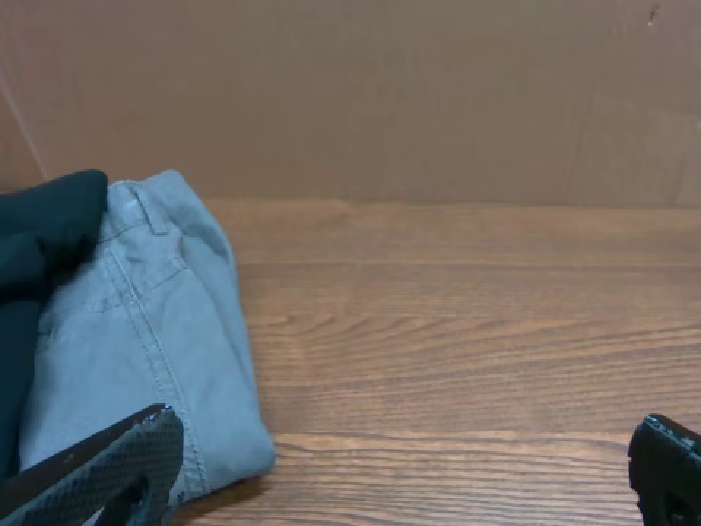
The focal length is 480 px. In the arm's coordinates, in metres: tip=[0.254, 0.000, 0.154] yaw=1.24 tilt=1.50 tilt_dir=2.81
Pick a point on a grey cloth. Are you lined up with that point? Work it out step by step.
Grey cloth: pixel (146, 351)
Going straight down, the gripper lands: below the picture
Gap right in the picture ~ -0.141 m
Gap up in the picture ~ 0.134 m
Picture right, in the arm's axes = (cos(yaw), sin(yaw)) = (cos(1.24), sin(1.24)) = (0.325, 0.946)
Picture up, in the arm's axes = (-sin(yaw), cos(yaw)) = (-0.946, 0.325)
Move = gap right * picture right + gap up * picture up = -0.141 * (0.325, 0.946) + 0.134 * (-0.946, 0.325) = (-0.173, -0.090) m
Goal = tip + move = (0.254, 0.000) + (-0.173, -0.090) = (0.081, -0.090) m
Distance to move = sqrt((-0.173)**2 + (-0.090)**2) = 0.195 m
Lined up (within 0.02 m)? 0.195 >= 0.02, so no
